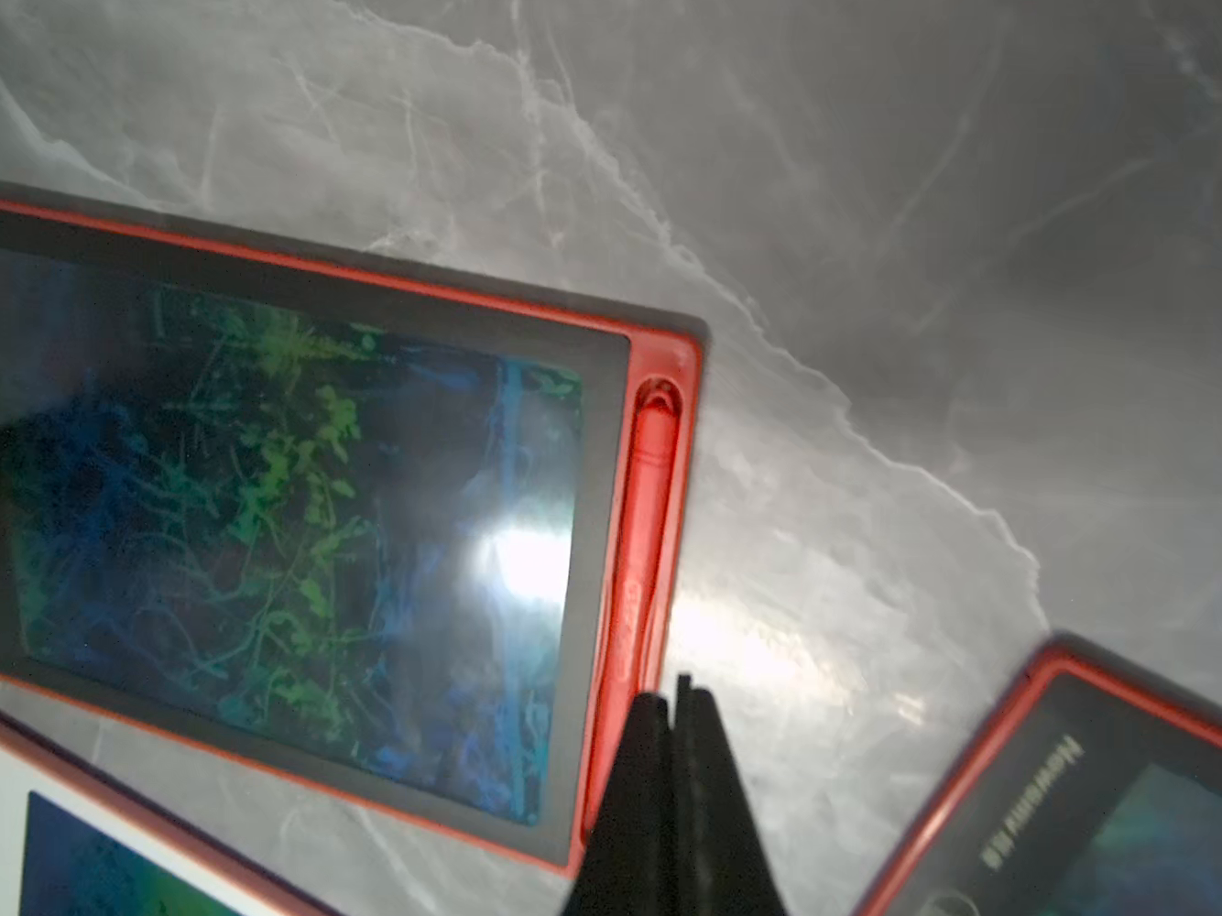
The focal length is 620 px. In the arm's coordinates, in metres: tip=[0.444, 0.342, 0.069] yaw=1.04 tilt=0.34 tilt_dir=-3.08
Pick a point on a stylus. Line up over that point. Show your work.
Stylus: at (654, 425)
Going straight down, the gripper lands at: (680, 578)
Offset right in the image ≈ -0.006 m
Offset up in the image ≈ 0.035 m
Image right, in the arm's axes = (cos(yaw), sin(yaw)) = (cos(1.04), sin(1.04)) = (0.506, 0.862)
Image up, in the arm's axes = (-sin(yaw), cos(yaw)) = (-0.862, 0.506)
Move = offset right × image right + offset up × image up = -0.006 × (0.506, 0.862) + 0.035 × (-0.862, 0.506) = (-0.033, 0.013) m
Target = tip + move = (0.444, 0.342) + (-0.033, 0.013) = (0.411, 0.355) m
Distance to move = √((-0.033)² + 0.013²) = 0.035 m
Already lined up (within 0.02 m)? 0.035 ≥ 0.02, so no
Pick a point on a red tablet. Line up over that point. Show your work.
Red tablet: at (324, 539)
Going straight down, the gripper lands at: (680, 578)
Offset right in the image ≈ -0.092 m
Offset up in the image ≈ 0.001 m
Image right, in the arm's axes = (cos(yaw), sin(yaw)) = (cos(1.04), sin(1.04)) = (0.506, 0.862)
Image up, in the arm's axes = (-sin(yaw), cos(yaw)) = (-0.862, 0.506)
Move = offset right × image right + offset up × image up = -0.092 × (0.506, 0.862) + 0.001 × (-0.862, 0.506) = (-0.047, -0.079) m
Target = tip + move = (0.444, 0.342) + (-0.047, -0.079) = (0.397, 0.263) m
Distance to move = √((-0.047)² + (-0.079)²) = 0.092 m
Already lined up (within 0.02 m)? 0.092 ≥ 0.02, so no
